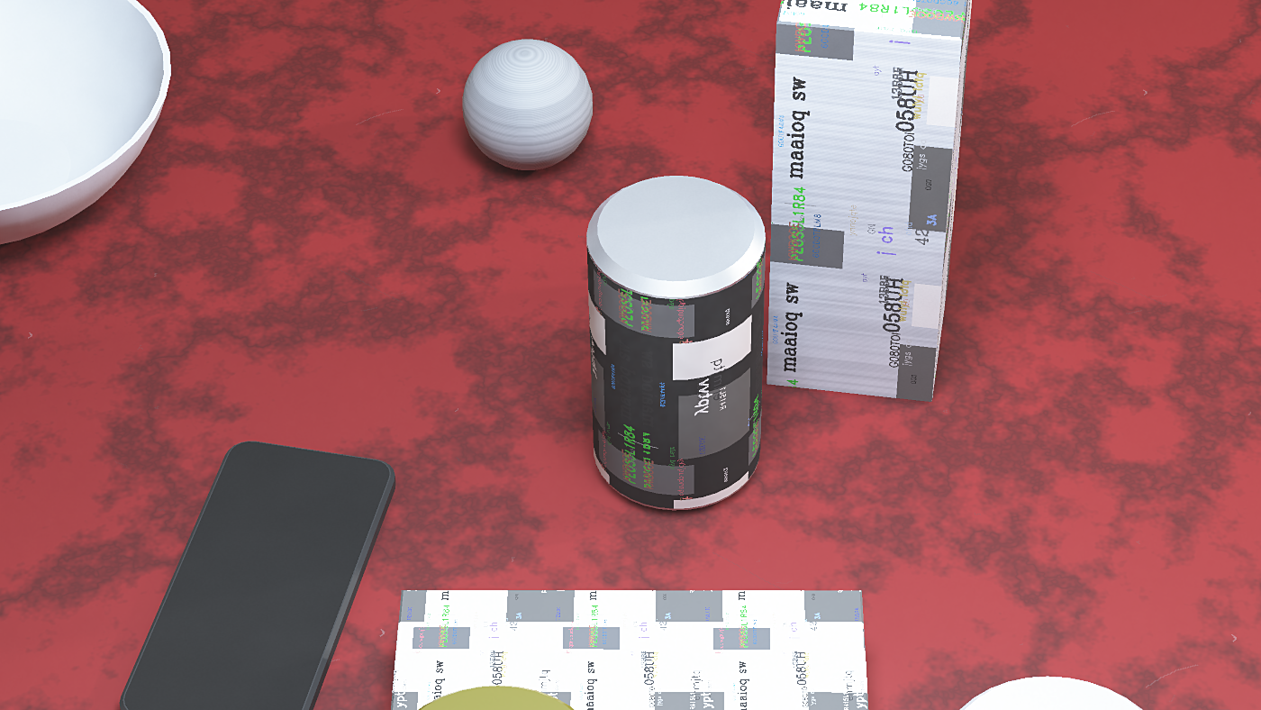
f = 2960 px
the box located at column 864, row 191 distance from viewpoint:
1.1 m
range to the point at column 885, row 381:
1.2 m
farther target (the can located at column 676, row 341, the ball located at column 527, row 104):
The ball
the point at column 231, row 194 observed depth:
1.3 m
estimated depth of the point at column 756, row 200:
1.3 m
